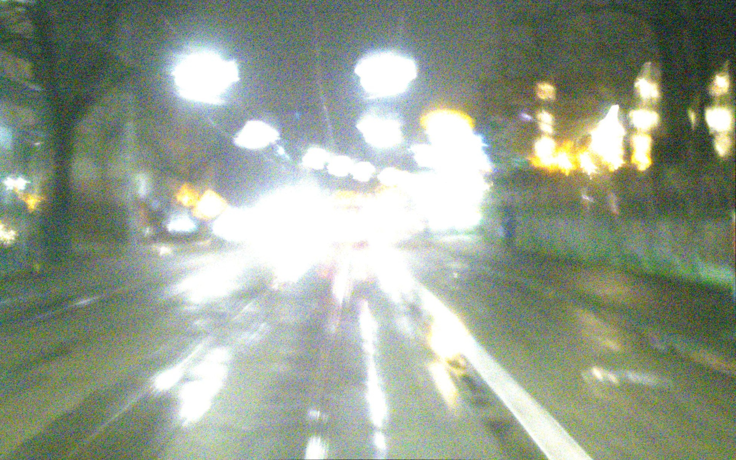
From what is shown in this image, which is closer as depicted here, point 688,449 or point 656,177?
point 688,449

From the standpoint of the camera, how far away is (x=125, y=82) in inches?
1690

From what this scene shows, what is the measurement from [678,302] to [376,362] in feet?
27.2

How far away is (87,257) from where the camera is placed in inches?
1695

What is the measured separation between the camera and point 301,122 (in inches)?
2394

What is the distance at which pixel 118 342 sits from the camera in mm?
15473

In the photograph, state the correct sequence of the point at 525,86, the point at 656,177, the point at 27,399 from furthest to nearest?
the point at 525,86 > the point at 656,177 > the point at 27,399

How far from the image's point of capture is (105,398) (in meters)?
10.8

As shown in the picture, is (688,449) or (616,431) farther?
(616,431)

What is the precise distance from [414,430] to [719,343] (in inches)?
262

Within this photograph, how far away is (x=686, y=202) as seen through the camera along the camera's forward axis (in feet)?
85.5

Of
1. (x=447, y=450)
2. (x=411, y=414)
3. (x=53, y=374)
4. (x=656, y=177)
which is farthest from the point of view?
(x=656, y=177)

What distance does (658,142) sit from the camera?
91.1 ft

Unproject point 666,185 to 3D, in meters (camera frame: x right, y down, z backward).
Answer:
(6.27, -0.82, -27.36)

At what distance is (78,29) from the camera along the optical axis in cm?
4171

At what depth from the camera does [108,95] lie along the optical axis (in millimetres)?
43158

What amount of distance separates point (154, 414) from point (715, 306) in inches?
452

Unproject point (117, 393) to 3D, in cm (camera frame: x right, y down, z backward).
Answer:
(-211, 142, -1121)

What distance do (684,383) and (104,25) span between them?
31314 millimetres

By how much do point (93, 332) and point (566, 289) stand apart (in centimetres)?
1080

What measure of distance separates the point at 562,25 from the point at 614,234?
633 centimetres

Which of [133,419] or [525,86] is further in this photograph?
[525,86]

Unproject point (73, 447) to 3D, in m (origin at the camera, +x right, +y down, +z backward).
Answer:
(-1.88, 1.42, -8.45)
